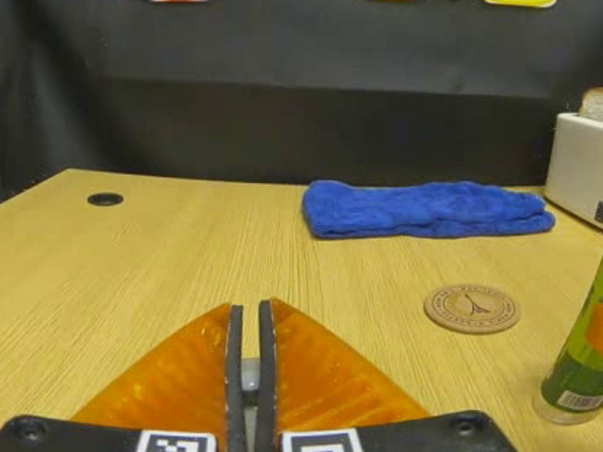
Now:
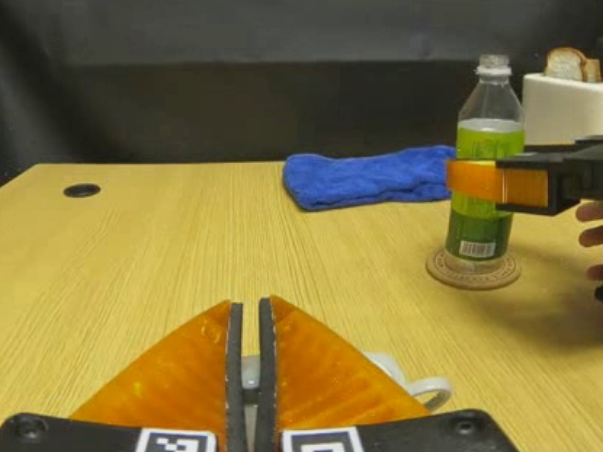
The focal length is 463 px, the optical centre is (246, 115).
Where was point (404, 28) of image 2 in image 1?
[440, 60]
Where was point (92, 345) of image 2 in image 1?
[81, 349]
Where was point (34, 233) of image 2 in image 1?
[53, 235]
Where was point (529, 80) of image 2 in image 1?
[562, 120]
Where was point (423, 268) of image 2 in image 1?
[420, 306]
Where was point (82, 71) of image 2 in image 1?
[118, 83]
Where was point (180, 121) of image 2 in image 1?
[210, 138]
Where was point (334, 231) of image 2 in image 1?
[344, 260]
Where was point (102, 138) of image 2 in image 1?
[134, 150]
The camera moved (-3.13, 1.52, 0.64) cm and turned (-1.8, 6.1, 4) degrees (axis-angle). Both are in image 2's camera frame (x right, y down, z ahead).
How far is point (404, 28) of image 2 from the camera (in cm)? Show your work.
In image 1: (440, 60)
Lens distortion: too large to triangulate
Estimated depth ~ 70.4 cm
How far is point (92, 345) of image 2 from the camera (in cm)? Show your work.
In image 1: (81, 349)
Lens distortion: too large to triangulate
Estimated depth ~ 27.2 cm
